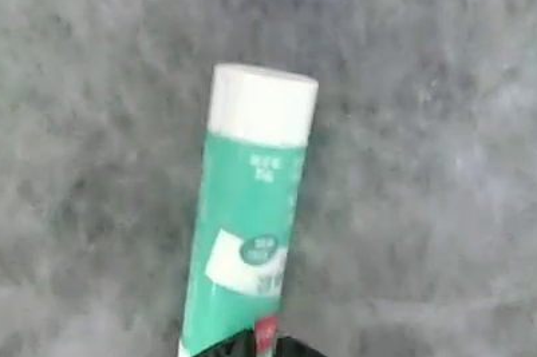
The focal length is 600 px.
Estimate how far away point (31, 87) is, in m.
0.124
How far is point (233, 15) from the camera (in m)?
0.123
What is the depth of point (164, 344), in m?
0.141
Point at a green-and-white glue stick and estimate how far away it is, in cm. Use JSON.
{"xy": [261, 108], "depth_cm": 10.7}
